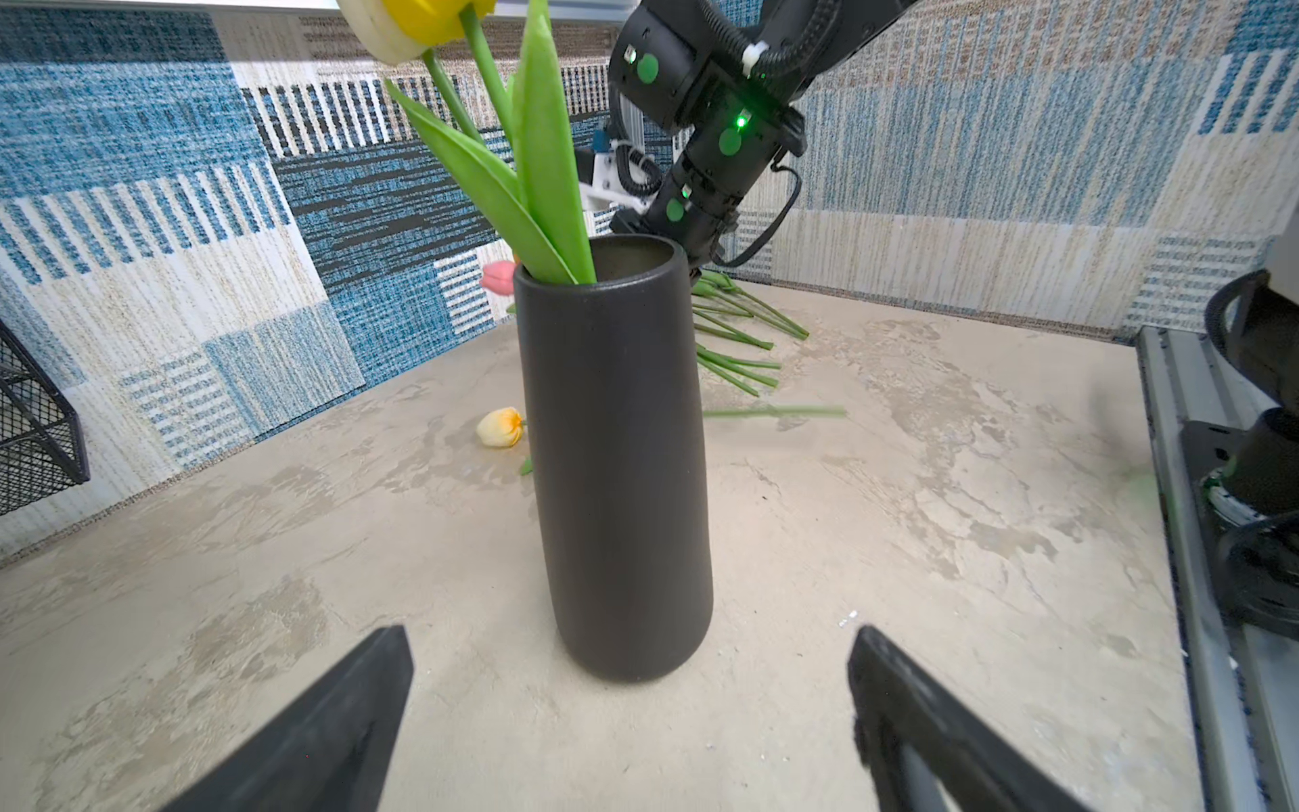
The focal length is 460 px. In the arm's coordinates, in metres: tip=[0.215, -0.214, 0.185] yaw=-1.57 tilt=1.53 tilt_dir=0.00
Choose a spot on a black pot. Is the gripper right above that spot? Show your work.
Black pot: at (606, 336)
Where the gripper would land: below the picture
Gap right in the picture: about -0.001 m
Gap up in the picture: about 0.096 m
Picture right, in the arm's axes = (cos(yaw), sin(yaw)) = (cos(-1.57), sin(-1.57)) = (0.001, -1.000)
Picture up, in the arm's axes = (-sin(yaw), cos(yaw)) = (1.000, 0.001)
Move = gap right * picture right + gap up * picture up = -0.001 * (0.001, -1.000) + 0.096 * (1.000, 0.001) = (0.096, 0.001) m
New position = tip + move = (0.215, -0.214) + (0.096, 0.001) = (0.311, -0.213) m
Distance to move = sqrt(0.096^2 + 0.001^2) = 0.096 m
Lined up (within 0.02 m)? 0.096 >= 0.02, so no
